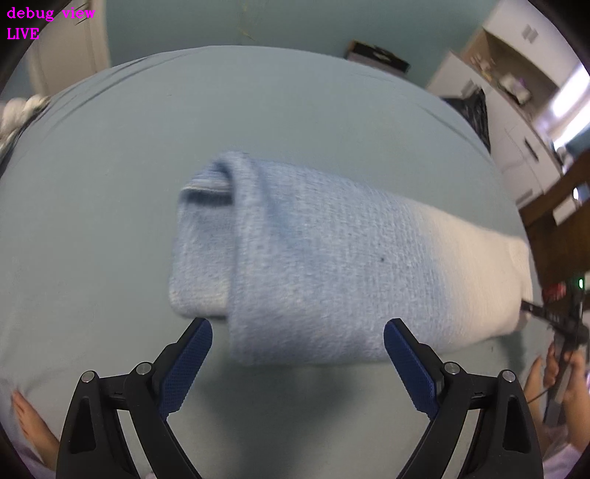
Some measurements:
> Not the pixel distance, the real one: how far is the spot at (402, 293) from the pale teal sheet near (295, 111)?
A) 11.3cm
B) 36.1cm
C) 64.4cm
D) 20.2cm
B
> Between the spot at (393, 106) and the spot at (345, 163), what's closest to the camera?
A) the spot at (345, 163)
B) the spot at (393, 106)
A
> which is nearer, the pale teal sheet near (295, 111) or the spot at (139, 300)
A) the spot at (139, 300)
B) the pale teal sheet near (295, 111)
A
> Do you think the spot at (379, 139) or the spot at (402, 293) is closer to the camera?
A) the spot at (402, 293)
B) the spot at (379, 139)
A
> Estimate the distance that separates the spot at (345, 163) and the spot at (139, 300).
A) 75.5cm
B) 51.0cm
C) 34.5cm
C
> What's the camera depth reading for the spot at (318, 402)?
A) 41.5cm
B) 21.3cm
B
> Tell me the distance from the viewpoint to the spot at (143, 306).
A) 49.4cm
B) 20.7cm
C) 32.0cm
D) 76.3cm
B
